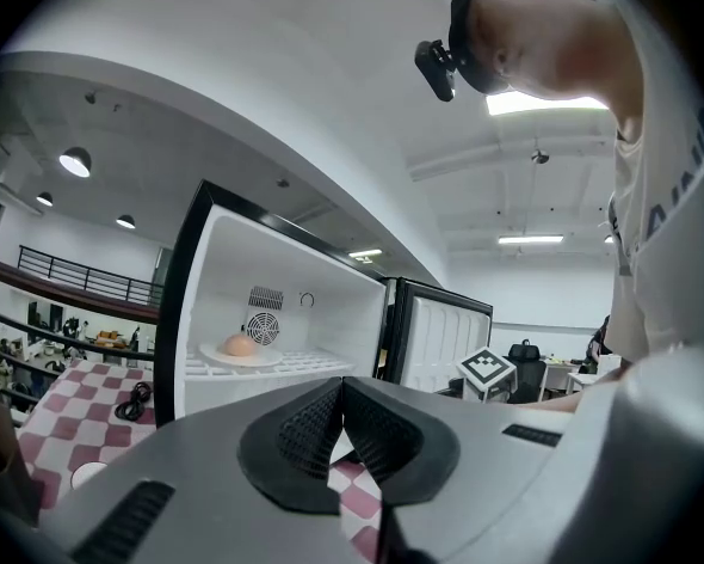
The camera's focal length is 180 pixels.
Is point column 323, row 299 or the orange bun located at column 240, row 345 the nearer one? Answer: orange bun located at column 240, row 345
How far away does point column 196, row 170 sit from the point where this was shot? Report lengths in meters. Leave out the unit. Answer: 2.00
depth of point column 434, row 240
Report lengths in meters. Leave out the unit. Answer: 3.45
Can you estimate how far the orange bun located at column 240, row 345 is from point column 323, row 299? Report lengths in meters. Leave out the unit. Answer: 0.28
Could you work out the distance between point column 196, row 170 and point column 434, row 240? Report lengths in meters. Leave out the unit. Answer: 4.42
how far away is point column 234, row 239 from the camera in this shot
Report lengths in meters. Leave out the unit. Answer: 0.21
